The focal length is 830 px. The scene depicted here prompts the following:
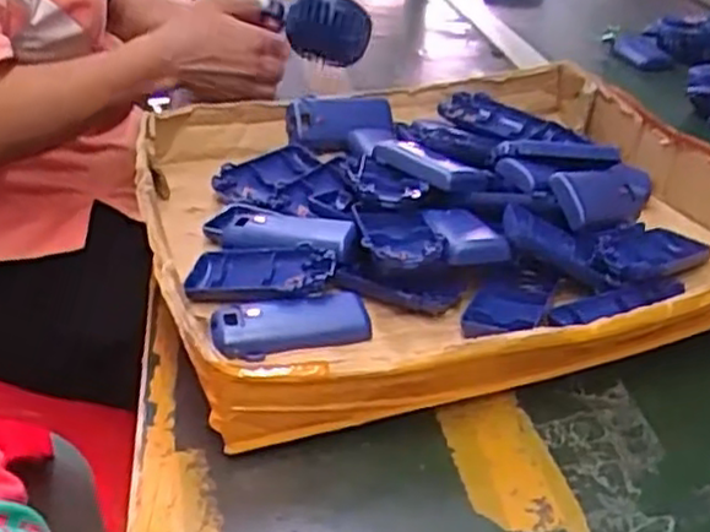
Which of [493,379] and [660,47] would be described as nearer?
[493,379]

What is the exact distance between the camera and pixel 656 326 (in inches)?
17.74

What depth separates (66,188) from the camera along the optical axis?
2.699 ft

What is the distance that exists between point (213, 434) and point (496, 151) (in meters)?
0.28

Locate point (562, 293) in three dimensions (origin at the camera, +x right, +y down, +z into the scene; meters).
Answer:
(0.129, 0.017, 0.512)

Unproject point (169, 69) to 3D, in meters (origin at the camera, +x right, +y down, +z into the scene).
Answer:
(-0.161, -0.171, 0.736)

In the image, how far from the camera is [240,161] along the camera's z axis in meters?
0.68

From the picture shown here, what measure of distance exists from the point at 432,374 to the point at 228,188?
0.911 feet

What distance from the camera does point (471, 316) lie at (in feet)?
1.66

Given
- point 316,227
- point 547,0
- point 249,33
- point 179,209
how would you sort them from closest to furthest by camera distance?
point 316,227
point 179,209
point 249,33
point 547,0

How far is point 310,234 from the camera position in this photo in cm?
56.7

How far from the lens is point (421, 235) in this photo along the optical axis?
1.716ft

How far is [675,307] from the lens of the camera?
44.4 centimetres

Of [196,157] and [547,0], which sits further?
[547,0]

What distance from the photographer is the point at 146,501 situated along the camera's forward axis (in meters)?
0.40

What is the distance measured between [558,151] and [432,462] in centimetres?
25.3

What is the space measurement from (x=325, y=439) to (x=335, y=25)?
517 millimetres

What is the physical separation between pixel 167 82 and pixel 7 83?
0.13 meters

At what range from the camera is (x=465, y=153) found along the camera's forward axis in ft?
1.94

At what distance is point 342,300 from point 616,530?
207 millimetres

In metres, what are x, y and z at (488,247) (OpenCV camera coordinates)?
(0.082, -0.012, 0.506)

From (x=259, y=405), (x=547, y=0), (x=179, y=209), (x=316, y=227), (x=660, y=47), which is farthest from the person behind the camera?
(x=547, y=0)

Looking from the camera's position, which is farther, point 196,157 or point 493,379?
point 196,157
